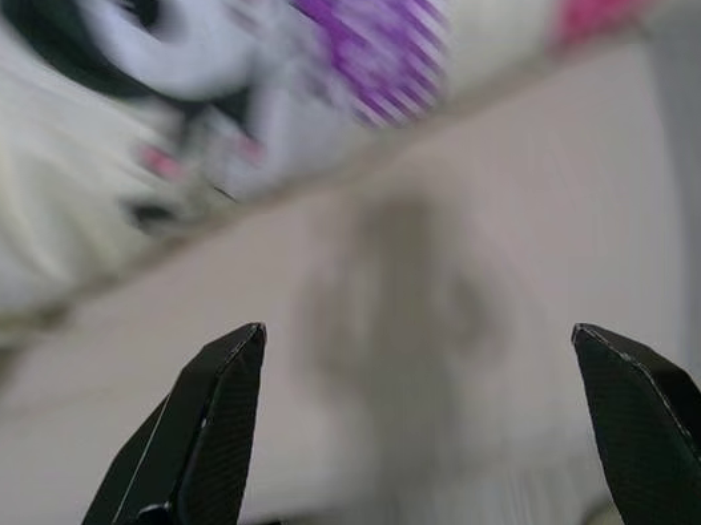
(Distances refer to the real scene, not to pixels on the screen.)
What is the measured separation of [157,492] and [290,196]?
9.87 inches

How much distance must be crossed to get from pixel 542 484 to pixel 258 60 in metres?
0.620

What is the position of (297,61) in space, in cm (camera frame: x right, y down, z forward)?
(-2.4, -9.0, 24.5)

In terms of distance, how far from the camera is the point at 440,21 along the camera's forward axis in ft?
0.855

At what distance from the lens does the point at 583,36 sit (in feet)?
1.013

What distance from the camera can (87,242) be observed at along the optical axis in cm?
25.8

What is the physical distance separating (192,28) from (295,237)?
4.89 inches

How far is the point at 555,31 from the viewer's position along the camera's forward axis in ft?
0.961

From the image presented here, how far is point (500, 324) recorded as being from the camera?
1.023 ft

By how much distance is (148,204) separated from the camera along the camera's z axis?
25.6 cm

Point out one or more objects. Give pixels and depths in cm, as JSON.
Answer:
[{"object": "quilt", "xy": [148, 117], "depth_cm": 22.4}, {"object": "bare mattress", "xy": [507, 198], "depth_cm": 32.2}]

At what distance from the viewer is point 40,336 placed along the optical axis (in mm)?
289

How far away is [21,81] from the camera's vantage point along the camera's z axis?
20.9cm

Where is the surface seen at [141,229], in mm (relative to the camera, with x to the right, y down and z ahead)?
(-105, -17, 276)

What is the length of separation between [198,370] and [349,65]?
0.205 m
